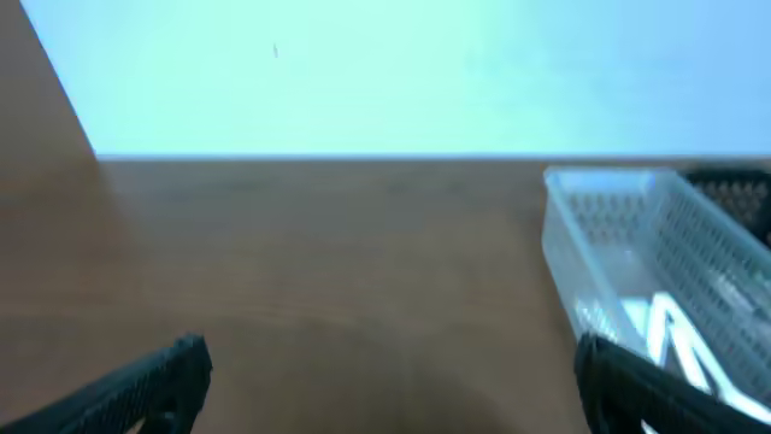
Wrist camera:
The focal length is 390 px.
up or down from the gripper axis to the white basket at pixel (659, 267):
down
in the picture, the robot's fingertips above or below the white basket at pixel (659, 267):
below
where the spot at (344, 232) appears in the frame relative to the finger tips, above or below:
above
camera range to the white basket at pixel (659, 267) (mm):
383
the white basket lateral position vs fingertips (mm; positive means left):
-267
